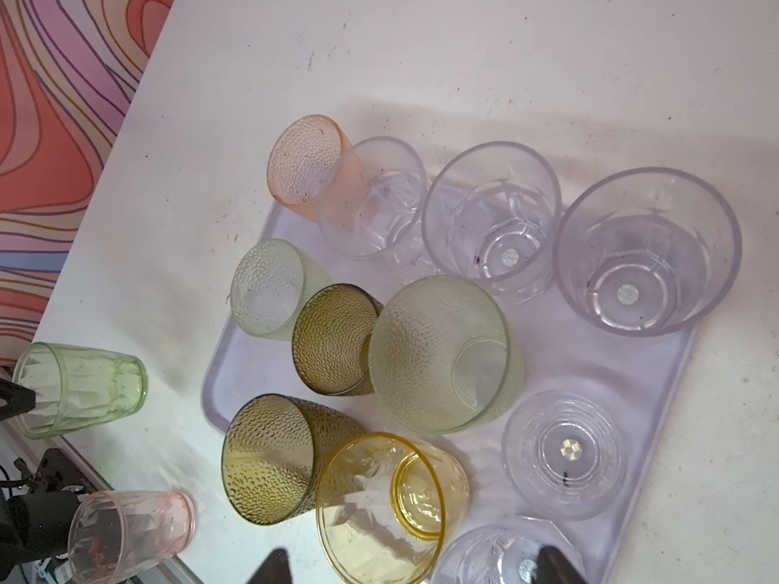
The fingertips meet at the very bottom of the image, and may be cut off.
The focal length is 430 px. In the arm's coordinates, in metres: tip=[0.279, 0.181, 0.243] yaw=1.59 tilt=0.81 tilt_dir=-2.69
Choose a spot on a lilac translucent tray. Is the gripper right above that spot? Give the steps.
Lilac translucent tray: pixel (623, 372)
Spot straight below the gripper: (532, 486)
Offset right in the image ≈ 0.064 m
Offset up in the image ≈ 0.069 m
Image right, in the arm's axes = (cos(yaw), sin(yaw)) = (cos(1.59), sin(1.59)) = (-0.019, 1.000)
Image up, in the arm's axes = (-sin(yaw), cos(yaw)) = (-1.000, -0.019)
Move = offset right * image right + offset up * image up = 0.064 * (-0.019, 1.000) + 0.069 * (-1.000, -0.019) = (-0.070, 0.063) m
New position = tip + move = (0.279, 0.181) + (-0.070, 0.063) = (0.209, 0.244) m
Length of the move = sqrt((-0.070)^2 + 0.063^2) = 0.094 m
Lined up (within 0.02 m)? 0.094 >= 0.02, so no
